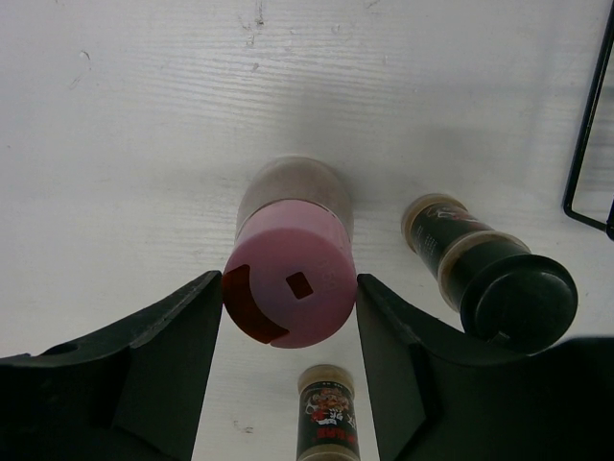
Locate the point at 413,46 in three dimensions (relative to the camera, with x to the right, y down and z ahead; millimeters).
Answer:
(58, -100, 196)

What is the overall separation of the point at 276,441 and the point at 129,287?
160 millimetres

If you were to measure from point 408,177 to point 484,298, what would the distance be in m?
0.105

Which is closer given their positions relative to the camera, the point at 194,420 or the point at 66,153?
the point at 194,420

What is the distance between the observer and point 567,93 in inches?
7.99

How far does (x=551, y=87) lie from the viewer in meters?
0.202

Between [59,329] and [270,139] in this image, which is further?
[59,329]

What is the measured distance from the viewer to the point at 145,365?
7.8 cm

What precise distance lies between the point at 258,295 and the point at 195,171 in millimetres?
119

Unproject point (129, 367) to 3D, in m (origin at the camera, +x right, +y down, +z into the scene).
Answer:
(-0.033, 0.025, 0.071)

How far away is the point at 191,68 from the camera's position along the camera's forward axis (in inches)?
7.89

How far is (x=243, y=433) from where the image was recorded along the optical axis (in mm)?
283

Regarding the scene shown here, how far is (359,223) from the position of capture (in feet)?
0.749

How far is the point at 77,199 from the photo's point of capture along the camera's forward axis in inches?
8.84

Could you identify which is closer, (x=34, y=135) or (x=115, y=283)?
(x=34, y=135)

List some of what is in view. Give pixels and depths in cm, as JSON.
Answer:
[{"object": "pink cap", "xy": [293, 279], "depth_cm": 12.4}]

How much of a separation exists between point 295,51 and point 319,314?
143mm

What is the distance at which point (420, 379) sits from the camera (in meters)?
0.071
